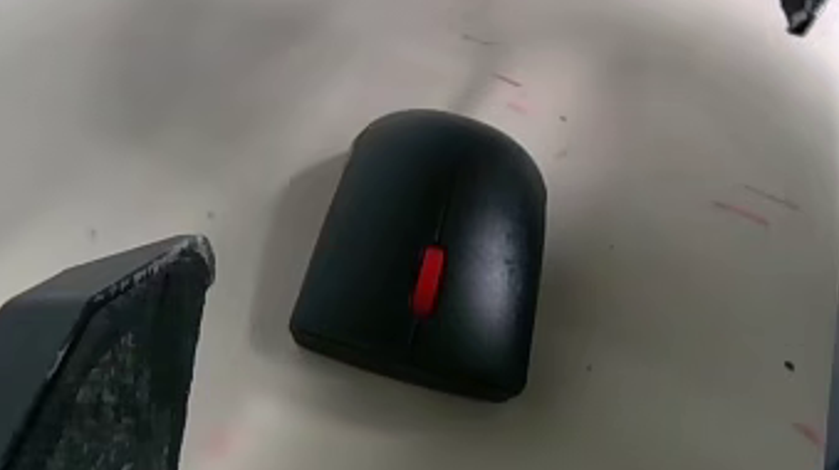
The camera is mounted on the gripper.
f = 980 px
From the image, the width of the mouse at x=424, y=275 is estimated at 55 millimeters.
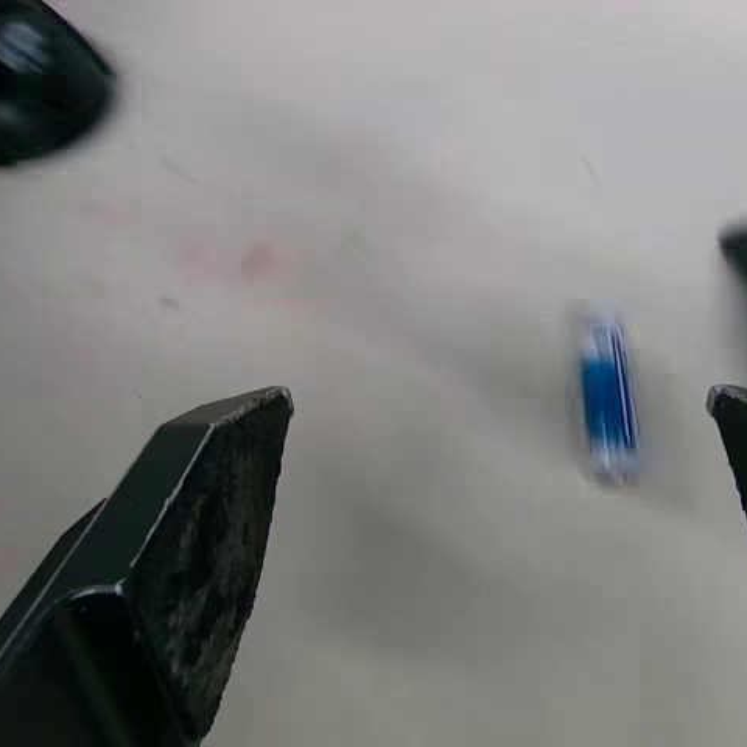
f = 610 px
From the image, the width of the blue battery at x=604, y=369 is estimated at 14 millimeters.
